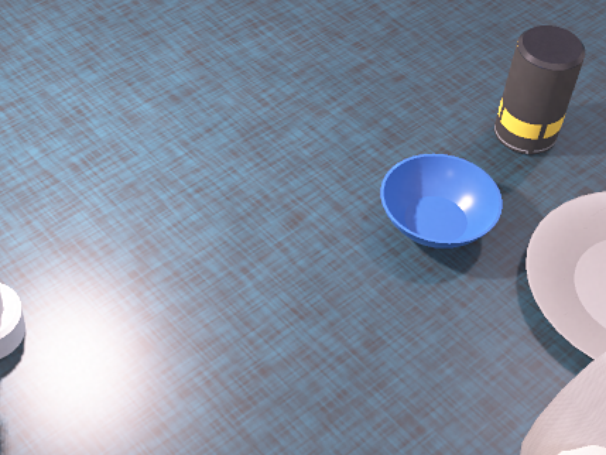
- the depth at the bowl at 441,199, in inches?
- 43.0 in
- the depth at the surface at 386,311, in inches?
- 39.4 in
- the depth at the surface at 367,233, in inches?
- 41.8 in
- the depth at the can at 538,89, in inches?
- 42.4 in
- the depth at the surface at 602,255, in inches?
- 41.6 in
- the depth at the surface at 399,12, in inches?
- 50.9 in
